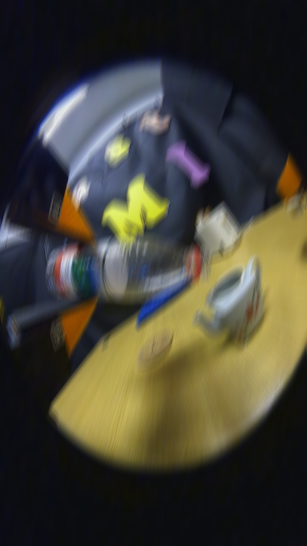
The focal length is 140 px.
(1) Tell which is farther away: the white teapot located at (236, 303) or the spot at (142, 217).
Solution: The spot at (142, 217)
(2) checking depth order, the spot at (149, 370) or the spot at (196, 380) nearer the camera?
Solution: The spot at (196, 380)
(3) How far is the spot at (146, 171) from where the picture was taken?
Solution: 0.651m
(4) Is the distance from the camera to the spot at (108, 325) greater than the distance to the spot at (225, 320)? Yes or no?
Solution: Yes
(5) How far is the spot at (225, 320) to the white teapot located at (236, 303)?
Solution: 0.023m
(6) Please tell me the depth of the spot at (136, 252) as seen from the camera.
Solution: 0.106m
